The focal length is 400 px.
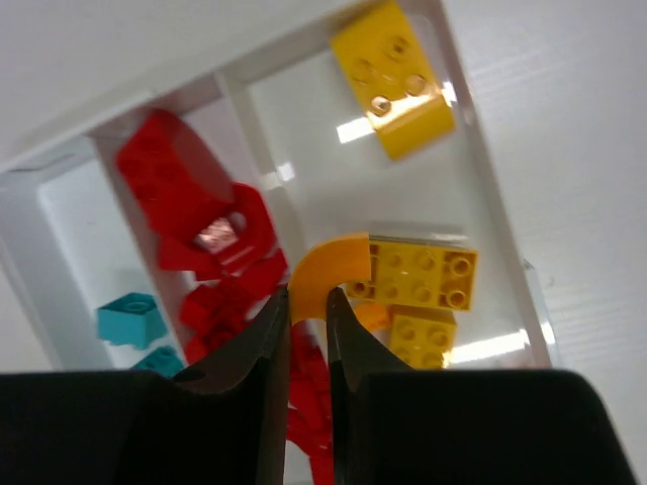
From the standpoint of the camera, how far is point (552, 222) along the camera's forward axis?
7.91 inches

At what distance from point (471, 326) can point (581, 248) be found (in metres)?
0.068

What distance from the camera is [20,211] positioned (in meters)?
0.244

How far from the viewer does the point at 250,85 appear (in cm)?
21.3

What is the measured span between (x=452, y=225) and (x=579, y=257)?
66 millimetres

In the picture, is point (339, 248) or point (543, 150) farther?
point (543, 150)

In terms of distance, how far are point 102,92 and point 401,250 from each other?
19.8 cm

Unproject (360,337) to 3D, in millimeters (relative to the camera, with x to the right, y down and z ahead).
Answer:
(8, 22, 96)

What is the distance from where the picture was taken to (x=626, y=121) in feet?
0.605

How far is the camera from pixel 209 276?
232mm

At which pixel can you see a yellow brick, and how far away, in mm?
[420,275], 196 mm

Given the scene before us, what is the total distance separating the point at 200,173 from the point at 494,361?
0.186 m

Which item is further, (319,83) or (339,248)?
(319,83)

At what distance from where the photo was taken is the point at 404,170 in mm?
207

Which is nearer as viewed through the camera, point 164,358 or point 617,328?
point 617,328

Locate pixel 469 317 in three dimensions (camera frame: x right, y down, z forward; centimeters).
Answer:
(7.8, 3.9, 21.7)

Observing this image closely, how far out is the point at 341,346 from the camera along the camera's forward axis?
0.091 m

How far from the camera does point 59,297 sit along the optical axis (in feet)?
0.820
